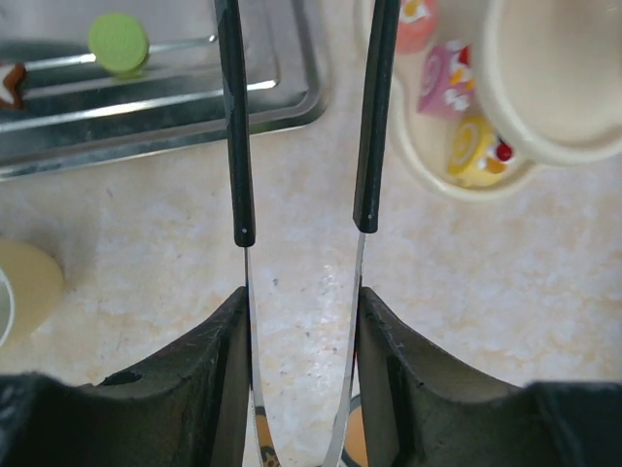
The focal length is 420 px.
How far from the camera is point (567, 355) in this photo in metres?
0.42

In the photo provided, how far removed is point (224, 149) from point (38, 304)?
18.1cm

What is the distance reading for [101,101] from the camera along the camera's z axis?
1.135 feet

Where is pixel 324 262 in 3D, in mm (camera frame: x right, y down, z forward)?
(12, 26, 381)

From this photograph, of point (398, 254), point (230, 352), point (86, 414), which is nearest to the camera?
point (86, 414)

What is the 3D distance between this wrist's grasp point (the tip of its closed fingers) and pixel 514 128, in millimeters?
187

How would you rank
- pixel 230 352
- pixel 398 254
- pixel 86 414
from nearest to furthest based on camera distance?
1. pixel 86 414
2. pixel 230 352
3. pixel 398 254

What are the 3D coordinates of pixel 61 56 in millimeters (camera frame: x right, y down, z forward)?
(-201, -142, 340)

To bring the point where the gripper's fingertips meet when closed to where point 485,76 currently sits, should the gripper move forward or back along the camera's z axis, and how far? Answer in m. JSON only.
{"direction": "forward", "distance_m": 0.102}

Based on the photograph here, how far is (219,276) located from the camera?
0.37 meters

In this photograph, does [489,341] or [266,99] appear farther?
[489,341]

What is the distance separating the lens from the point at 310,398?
38.3 cm

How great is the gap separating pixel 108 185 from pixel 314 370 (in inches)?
9.43

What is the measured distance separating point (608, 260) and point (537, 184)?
0.12 meters

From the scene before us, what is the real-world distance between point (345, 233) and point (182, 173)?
151mm

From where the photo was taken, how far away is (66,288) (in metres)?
0.35

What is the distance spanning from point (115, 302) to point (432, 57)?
1.126 ft

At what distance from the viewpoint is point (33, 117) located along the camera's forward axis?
338 millimetres

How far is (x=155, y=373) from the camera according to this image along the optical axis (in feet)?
0.24

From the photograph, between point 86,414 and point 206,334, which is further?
point 206,334

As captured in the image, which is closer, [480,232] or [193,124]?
[193,124]

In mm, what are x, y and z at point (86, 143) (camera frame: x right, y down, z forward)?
(-183, -73, 345)

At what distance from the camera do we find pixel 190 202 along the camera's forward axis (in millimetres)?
360

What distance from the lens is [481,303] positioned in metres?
0.41

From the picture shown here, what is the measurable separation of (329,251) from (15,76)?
290 millimetres

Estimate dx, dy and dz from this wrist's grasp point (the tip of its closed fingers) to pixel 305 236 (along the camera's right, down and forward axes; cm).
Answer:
(-0.3, -1.8, 22.8)

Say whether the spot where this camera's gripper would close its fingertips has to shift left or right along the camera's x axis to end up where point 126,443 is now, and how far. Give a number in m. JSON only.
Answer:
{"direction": "left", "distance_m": 0.020}
